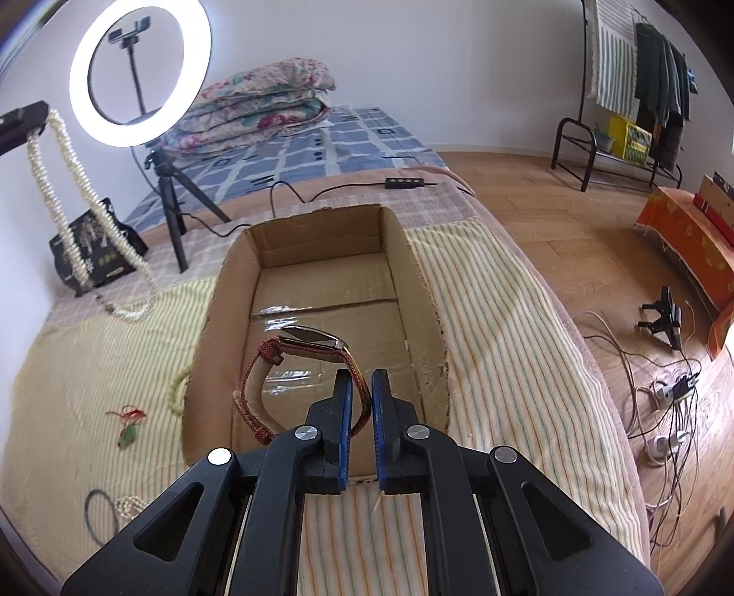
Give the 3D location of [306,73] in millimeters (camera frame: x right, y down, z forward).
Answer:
(-193, -820, 733)

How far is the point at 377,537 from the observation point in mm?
143

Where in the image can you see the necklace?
(91, 200)

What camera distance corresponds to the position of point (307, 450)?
0.07m

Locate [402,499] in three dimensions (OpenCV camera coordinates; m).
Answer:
(0.029, 0.134, 0.161)

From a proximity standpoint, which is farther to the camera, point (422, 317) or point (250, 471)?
point (422, 317)

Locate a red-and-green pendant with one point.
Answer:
(126, 427)

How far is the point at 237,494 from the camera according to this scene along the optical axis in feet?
0.20

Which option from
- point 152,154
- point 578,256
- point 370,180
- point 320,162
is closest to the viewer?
point 152,154

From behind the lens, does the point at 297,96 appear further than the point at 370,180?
Yes

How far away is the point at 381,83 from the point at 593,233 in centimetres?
128.2

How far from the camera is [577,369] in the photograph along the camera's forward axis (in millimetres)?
202

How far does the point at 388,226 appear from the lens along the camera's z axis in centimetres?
29.5

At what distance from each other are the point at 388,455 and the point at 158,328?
34.2 centimetres

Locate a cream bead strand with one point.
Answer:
(177, 390)

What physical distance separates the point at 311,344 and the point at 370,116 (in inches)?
50.04

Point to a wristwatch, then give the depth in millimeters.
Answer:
(312,344), 115 millimeters

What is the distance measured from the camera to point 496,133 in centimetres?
139.0

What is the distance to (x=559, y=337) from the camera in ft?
0.75

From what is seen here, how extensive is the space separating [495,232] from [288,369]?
32.8 centimetres

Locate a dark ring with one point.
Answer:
(99,514)

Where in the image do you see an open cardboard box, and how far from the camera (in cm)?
(321,284), 30.0 cm

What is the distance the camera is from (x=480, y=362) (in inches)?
8.81
